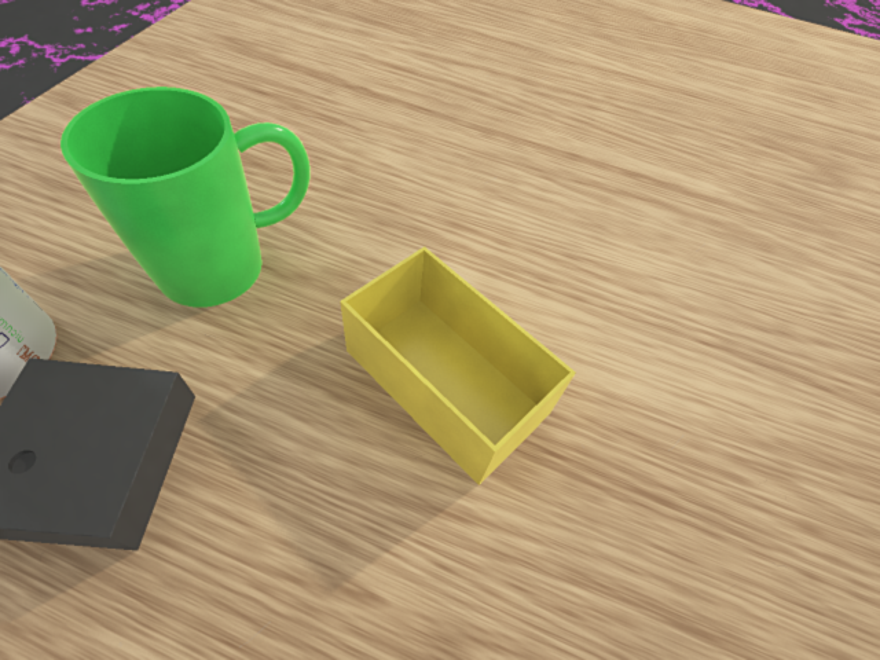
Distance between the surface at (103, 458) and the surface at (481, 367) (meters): 0.19 m
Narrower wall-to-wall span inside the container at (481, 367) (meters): 0.06 m
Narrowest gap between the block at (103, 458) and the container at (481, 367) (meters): 0.08 m
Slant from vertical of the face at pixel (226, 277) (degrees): 5 deg
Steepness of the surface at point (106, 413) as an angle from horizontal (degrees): 0 deg
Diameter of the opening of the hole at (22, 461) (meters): 0.01 m
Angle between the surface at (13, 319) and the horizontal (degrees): 90 deg
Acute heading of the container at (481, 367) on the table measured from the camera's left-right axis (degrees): 46 deg
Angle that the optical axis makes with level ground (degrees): 56 deg
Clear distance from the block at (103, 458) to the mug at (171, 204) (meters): 0.06 m
